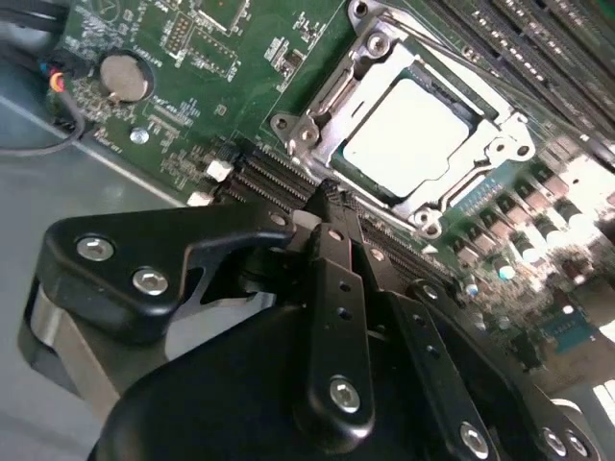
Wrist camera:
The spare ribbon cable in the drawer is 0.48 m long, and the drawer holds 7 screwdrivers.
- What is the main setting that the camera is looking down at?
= It is looking down at a green computer circuit board mounted on a grey metal surface.
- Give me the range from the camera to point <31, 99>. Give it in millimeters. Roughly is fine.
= 178
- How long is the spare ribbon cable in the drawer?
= 0.48 m
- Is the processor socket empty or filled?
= The socket is filled, with a flat, shiny metal-topped chip sitting inside its frame.
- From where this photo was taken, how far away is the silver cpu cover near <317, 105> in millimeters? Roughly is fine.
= 161
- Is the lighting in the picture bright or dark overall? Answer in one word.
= Bright
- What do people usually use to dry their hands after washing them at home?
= A towel
